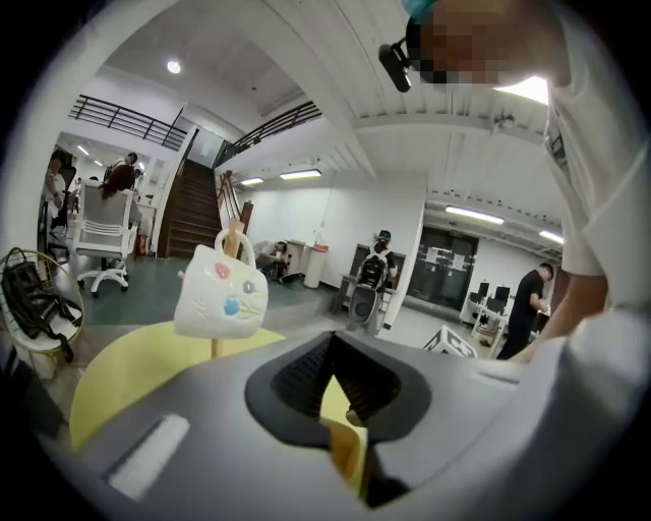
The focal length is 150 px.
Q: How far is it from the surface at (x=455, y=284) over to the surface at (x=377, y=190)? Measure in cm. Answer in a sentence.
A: The distance separating the surface at (x=455, y=284) and the surface at (x=377, y=190) is roughly 385 centimeters.
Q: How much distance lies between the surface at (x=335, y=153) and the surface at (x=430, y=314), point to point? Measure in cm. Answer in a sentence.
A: The straight-line distance between the surface at (x=335, y=153) and the surface at (x=430, y=314) is 488 centimeters.
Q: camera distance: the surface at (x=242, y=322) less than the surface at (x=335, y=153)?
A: yes
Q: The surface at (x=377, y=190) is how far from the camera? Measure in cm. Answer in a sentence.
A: The camera is separated from the surface at (x=377, y=190) by 275 centimeters.
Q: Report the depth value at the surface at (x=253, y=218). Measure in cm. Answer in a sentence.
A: The surface at (x=253, y=218) lies at roughly 467 centimeters from the camera.
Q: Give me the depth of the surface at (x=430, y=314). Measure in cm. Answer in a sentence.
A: The surface at (x=430, y=314) is at a depth of 390 centimeters.
